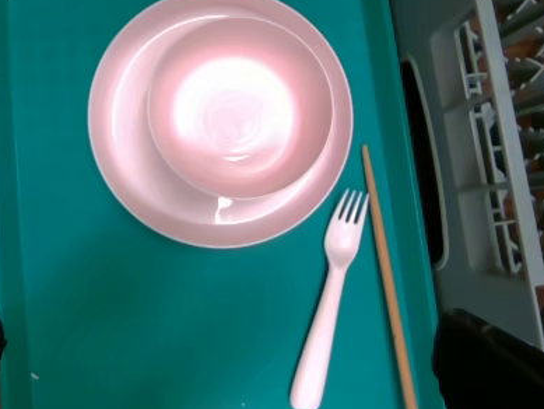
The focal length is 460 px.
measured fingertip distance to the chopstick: 27 cm
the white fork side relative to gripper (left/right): right
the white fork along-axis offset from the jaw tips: 21 cm
